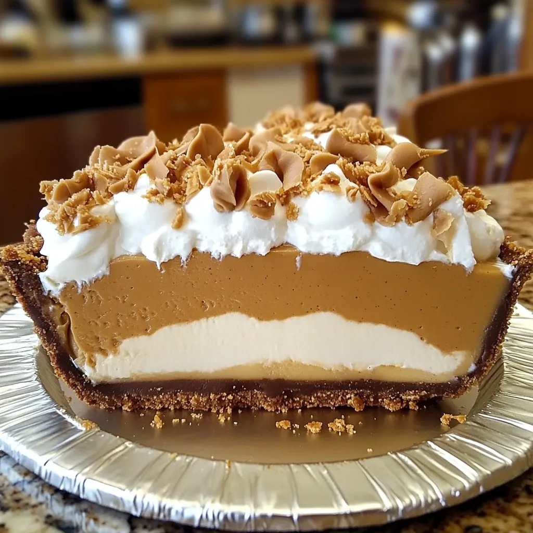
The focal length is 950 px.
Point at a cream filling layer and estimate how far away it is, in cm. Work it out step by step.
Position in the image: (275, 350)
Endpoints: (78, 360), (472, 355)
Span in pixels = √((472 − 78)² + (360 − 355)²) = 394 px
Actual span ≈ 17.2 cm
Depth = focal length × actual span ÷ span in pixels = 950 × 17.2 ÷ 394 = 41.5 cm
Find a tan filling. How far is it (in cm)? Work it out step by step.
Position in the image: (286, 294)
Endpoints: (62, 297), (507, 288)
Span in pixels = √((507 − 62)² + (297 − 288)²) = 445 px
Actual span ≈ 18.8 cm
Depth = focal length × actual span ÷ span in pixels = 950 × 18.8 ÷ 445 = 40.1 cm
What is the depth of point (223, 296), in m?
0.41
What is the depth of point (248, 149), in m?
0.44
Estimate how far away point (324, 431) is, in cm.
40.2
